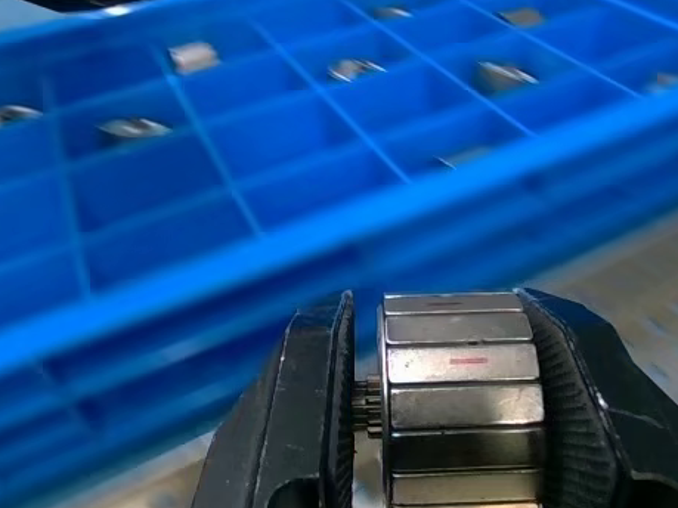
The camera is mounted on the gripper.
sensor-to-blue tray near <343, 123> distance: 24 centimeters.
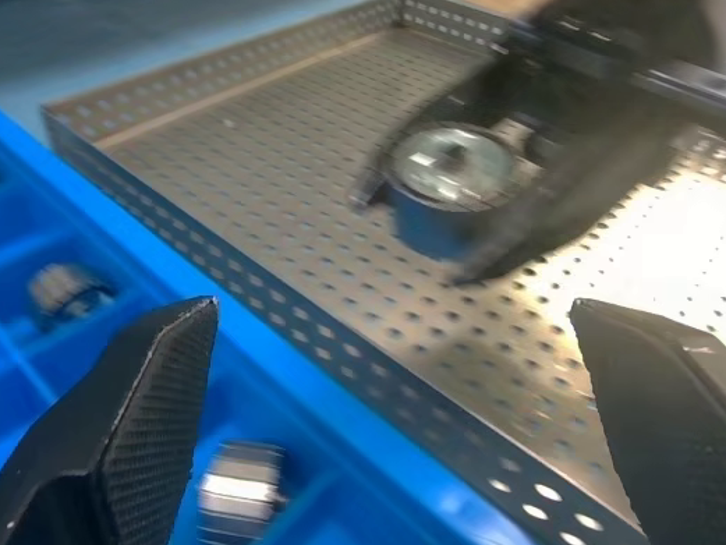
sensor-to-spot at pixel <534, 173> distance: 16 centimeters.
